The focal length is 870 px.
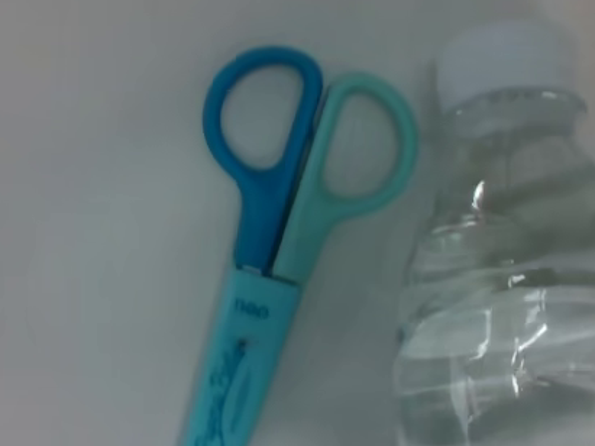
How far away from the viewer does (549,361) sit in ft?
0.547

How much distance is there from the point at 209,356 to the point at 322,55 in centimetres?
8.0

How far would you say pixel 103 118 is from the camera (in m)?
0.222

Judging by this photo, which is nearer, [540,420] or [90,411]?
[540,420]

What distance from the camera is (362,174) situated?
0.221 m

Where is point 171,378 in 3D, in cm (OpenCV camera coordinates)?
(-3.2, 4.0, 22.3)

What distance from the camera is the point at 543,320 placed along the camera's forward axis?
0.171 meters

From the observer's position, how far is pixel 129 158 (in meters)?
0.222

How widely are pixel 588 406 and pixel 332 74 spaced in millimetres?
103

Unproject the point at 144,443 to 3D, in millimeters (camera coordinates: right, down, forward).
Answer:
(-39, 56, 224)

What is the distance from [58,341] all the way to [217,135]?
0.214 ft

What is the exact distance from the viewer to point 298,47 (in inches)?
8.68

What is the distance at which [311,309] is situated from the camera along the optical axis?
0.222m

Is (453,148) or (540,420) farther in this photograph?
(453,148)

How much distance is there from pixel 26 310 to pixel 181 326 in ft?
0.126

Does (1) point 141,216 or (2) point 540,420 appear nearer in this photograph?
(2) point 540,420

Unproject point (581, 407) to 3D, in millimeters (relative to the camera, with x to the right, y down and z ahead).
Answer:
(53, 34, 161)

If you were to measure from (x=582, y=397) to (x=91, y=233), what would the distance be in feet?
0.409

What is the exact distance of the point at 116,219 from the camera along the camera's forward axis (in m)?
0.222

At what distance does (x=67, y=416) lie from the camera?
8.81 inches

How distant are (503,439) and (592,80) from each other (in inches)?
4.01
